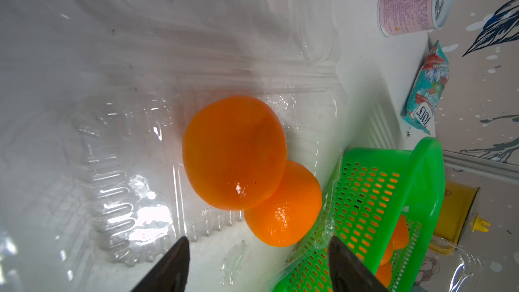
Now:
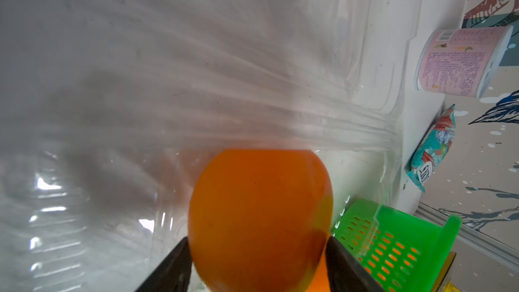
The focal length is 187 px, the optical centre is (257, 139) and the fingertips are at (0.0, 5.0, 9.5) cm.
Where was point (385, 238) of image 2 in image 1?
[371, 172]
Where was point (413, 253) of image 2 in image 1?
[394, 177]
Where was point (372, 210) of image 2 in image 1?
[361, 154]
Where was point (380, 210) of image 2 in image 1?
[368, 152]
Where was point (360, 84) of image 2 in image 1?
[303, 45]
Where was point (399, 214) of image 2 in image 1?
[384, 151]
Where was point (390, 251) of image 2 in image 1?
[376, 181]
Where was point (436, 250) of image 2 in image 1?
[408, 166]
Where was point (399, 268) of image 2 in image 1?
[383, 191]
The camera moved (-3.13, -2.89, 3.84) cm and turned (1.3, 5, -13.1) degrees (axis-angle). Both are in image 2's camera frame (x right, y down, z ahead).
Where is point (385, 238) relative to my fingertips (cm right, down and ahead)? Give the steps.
In image 1: (371, 172)
Lens distortion: small
With the camera's turn undone = (371, 172) rotated by (-1.3, -5, 13.1) degrees = (340, 197)
Shift in x = 340 - 385 = -45 px
Pixels from centre = 340 - 257 = 83 px
Depth = (focal length * move right - pixels from centre * move ahead) / shift = (187 * (-3.13) - 83 * 3.84) / (-45) = (-585.31 - 318.72) / (-45) = -904.03 / (-45) = 20.1 cm
Right of the camera: about 13.8 cm
Down from the camera: about 10.0 cm
Offset = (right, down, depth) - fingertips = (13.8, 10.0, 20.1) - (0.0, 5.0, 9.5) = (13.8, 5.0, 10.6) cm
Would closing now pinch that exact spot? no
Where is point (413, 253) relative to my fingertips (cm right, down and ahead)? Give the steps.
In image 1: (394, 177)
Lens distortion: small
With the camera's turn undone = (394, 177) rotated by (-1.3, -5, 13.1) degrees = (360, 206)
Shift in x = 360 - 413 = -53 px
Pixels from centre = 360 - 257 = 103 px
Depth = (focal length * move right - pixels from centre * move ahead) / shift = (187 * (-3.13) - 103 * 3.84) / (-53) = (-585.31 - 395.52) / (-53) = -980.83 / (-53) = 18.5 cm
Right of the camera: about 15.5 cm
Down from the camera: about 10.6 cm
Offset = (right, down, depth) - fingertips = (15.5, 10.6, 18.5) - (0.0, 5.0, 9.5) = (15.5, 5.6, 9.0) cm
Would closing now pinch that exact spot? no
